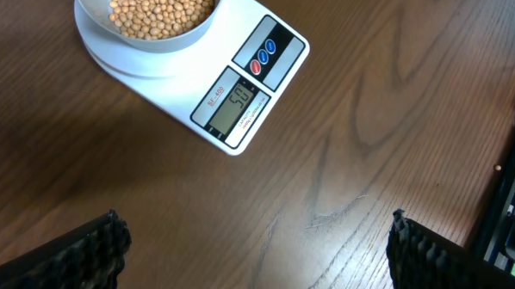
Query: Side of the scale near (215,83) with respect to the end effector: left or right?
Result: Left
Query: Side of the display near (236,102) with respect to the end effector: left or right?
Result: Left
